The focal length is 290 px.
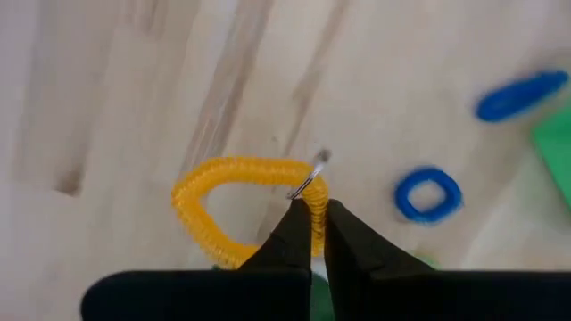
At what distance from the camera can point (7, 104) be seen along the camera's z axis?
7.97 inches

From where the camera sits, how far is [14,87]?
0.199 meters

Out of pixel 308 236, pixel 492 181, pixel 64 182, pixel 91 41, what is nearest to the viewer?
pixel 308 236

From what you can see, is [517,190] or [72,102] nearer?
[72,102]

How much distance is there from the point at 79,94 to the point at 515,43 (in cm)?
32.2

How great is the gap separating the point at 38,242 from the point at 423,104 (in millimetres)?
330

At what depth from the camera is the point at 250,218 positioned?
9.46 inches

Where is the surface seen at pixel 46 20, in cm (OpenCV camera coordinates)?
(-15.9, -9.4, 18.8)

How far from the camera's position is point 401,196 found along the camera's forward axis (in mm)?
237

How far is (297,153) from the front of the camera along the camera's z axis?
22.6cm

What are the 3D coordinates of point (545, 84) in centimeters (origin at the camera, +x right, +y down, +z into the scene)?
(19.6, -5.9, 21.5)

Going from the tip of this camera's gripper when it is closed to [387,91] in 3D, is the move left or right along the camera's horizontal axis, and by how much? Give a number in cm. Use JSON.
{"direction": "right", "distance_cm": 6.6}

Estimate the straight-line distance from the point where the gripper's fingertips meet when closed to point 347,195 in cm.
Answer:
13.7

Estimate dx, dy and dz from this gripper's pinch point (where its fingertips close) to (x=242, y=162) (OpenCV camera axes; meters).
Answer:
(-0.027, -0.018, 0.001)

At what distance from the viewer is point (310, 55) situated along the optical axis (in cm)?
20.6

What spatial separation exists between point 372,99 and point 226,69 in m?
0.110

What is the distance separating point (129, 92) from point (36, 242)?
0.153 meters

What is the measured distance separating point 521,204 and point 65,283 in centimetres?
40.7

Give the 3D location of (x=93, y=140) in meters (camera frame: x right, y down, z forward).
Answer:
(-0.145, -0.016, 0.214)

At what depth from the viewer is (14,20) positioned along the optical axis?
0.615 ft

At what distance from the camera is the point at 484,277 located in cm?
3.5

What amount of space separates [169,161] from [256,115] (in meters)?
0.077

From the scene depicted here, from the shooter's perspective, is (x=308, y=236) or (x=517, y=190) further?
(x=517, y=190)

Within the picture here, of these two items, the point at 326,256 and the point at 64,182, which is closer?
the point at 326,256

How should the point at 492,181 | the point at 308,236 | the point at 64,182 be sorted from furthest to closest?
the point at 492,181
the point at 64,182
the point at 308,236

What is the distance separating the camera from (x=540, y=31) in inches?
8.37

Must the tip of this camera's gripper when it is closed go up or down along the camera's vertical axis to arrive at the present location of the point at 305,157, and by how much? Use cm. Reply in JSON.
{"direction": "up", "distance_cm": 2.2}
